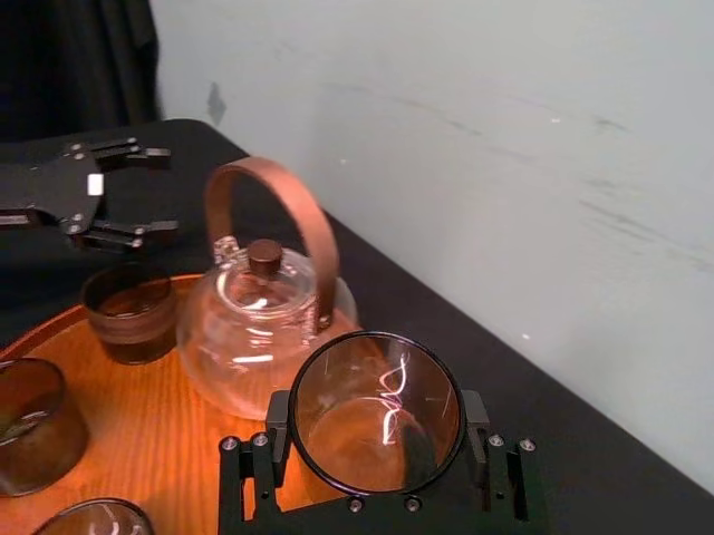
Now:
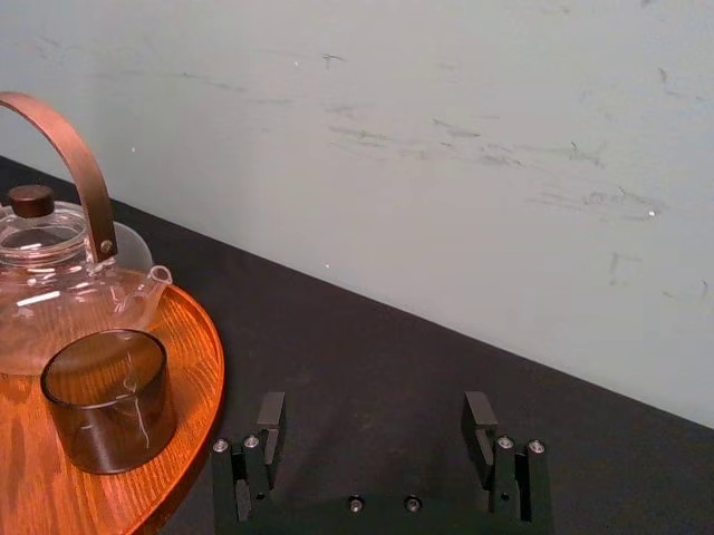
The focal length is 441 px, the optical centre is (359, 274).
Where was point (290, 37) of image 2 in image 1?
[556, 89]
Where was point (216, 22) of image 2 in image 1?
[466, 56]
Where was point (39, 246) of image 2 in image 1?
[264, 305]
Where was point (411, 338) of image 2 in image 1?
[620, 466]
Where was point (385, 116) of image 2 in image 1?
[663, 207]
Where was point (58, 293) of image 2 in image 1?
[271, 357]
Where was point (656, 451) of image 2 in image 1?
out of view
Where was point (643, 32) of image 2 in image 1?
out of view
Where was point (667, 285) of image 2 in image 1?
out of view
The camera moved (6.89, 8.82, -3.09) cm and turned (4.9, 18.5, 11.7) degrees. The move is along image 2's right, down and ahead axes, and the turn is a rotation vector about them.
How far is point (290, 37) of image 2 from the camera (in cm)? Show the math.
Match in image 1: (556, 89)
Lens distortion: small
Without the rotation = (556, 89) rotated by (-4.9, -18.5, -11.7) degrees = (367, 125)
Parallax in y = 125 - 37 = 88 px
Pixels from centre = 125 - 274 = -149 px
Depth = (focal length × move down - pixels from centre × move ahead) / parallax = (441 × 8.82 - (-149) × (-3.09)) / 88 = (3889.62 - 460.41) / 88 = 3429.21 / 88 = 39.0 cm
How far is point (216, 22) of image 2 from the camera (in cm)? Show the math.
Match in image 1: (466, 56)
Lens distortion: small
Without the rotation = (466, 56) rotated by (-4.9, -18.5, -11.7) degrees = (281, 101)
Parallax in y = 101 - 22 = 79 px
Pixels from centre = 101 - 274 = -173 px
Depth = (focal length × move down - pixels from centre × move ahead) / parallax = (441 × 8.82 - (-173) × (-3.09)) / 79 = (3889.62 - 534.57) / 79 = 3355.05 / 79 = 42.5 cm
